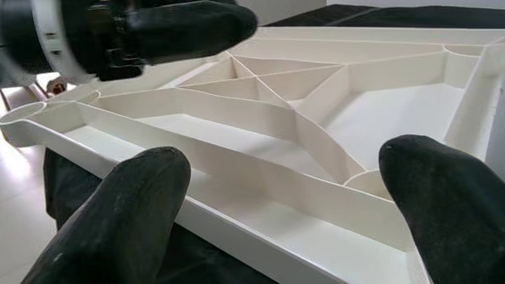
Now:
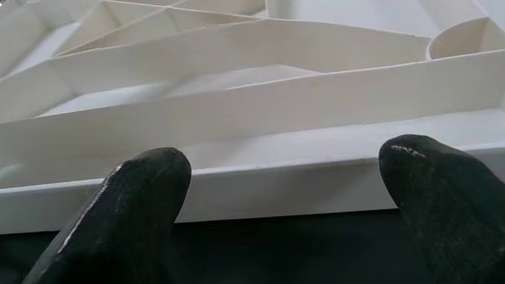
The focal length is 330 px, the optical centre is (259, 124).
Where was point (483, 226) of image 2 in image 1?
on the gripper
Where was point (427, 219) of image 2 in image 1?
on the gripper
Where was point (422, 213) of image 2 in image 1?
on the gripper
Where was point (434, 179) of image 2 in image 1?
on the gripper
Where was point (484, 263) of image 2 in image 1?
on the gripper
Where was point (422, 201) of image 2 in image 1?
on the gripper
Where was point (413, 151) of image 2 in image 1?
on the gripper
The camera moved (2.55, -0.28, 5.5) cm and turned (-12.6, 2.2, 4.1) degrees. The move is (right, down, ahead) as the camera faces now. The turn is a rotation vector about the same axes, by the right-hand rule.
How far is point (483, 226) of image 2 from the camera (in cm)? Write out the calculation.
Match in image 1: it moves with the camera, so can't triangulate
Depth ≈ 5.9 cm
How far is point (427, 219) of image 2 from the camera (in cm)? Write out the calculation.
Match in image 1: it moves with the camera, so can't triangulate
Depth ≈ 7.6 cm
